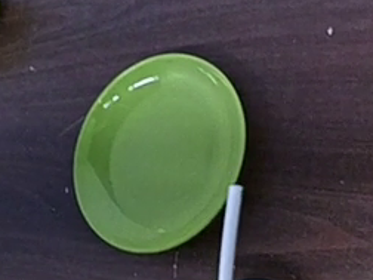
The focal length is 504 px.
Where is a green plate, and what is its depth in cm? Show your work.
Location: (162, 153)
Endpoints: (110, 245), (207, 61)
Span in pixels = sqrt((207 - 110)**2 + (245 - 61)**2) = 208 px
Physical span ~ 15.0 cm
Distance = focal length * physical span / span in pixels = 504 * 15.0 / 208 = 36.3 cm
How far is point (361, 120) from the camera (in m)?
0.303
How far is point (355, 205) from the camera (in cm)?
29.1
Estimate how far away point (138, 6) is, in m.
0.443
